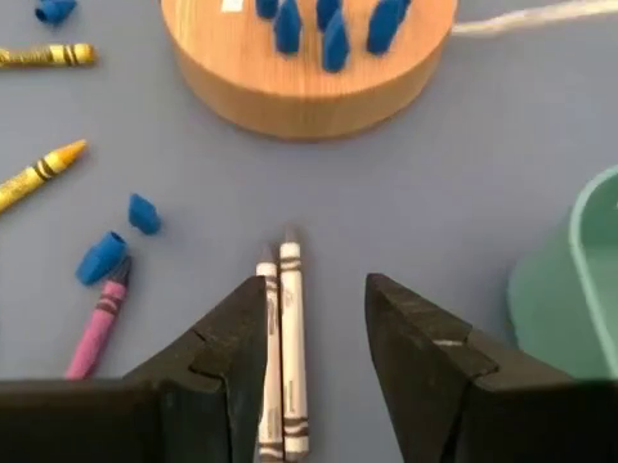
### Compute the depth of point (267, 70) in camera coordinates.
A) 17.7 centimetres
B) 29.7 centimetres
A

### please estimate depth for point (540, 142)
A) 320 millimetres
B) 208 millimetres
B

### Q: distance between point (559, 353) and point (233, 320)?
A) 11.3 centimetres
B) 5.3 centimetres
A

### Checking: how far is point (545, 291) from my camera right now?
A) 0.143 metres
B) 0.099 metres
A

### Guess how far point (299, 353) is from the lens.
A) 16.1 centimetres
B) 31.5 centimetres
A

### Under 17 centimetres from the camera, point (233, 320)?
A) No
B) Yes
B

